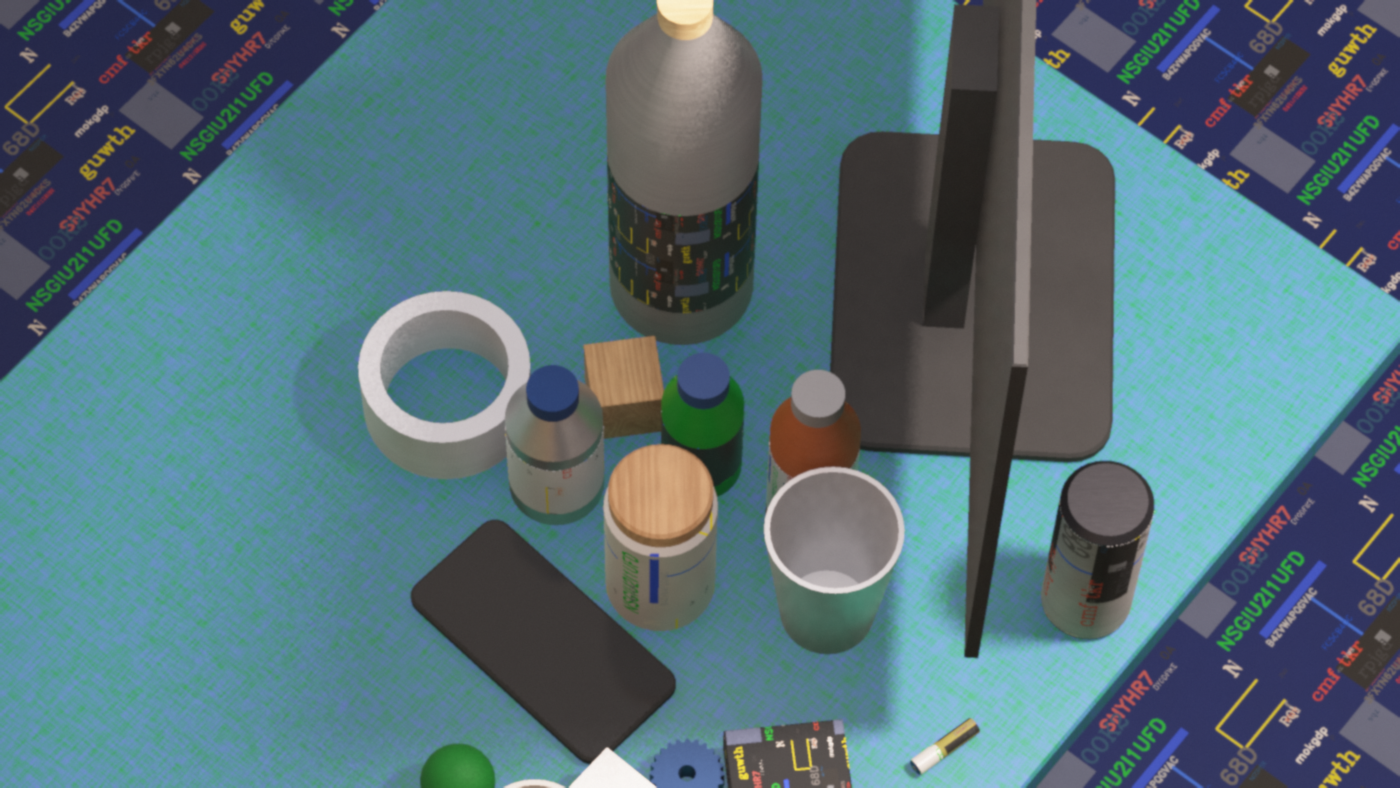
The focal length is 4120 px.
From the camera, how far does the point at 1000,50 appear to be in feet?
7.43

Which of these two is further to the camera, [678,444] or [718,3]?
[718,3]

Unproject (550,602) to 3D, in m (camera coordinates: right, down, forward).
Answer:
(-0.087, 0.121, 2.400)

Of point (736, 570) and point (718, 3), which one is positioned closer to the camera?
point (736, 570)

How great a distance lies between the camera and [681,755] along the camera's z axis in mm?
2345

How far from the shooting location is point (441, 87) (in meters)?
2.57

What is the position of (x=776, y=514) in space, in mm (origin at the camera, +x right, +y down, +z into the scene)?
(43, 68, 2326)

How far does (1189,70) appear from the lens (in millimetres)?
3554

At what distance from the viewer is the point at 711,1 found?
7.331ft

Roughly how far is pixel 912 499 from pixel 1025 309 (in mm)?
448

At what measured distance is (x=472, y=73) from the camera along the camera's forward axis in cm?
257.8

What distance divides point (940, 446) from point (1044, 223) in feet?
0.55

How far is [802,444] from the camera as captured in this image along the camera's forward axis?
2323mm

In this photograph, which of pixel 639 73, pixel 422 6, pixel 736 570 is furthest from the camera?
pixel 422 6

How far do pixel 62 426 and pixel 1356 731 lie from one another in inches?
48.66

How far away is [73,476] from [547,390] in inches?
12.14

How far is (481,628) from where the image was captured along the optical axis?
239.2 cm
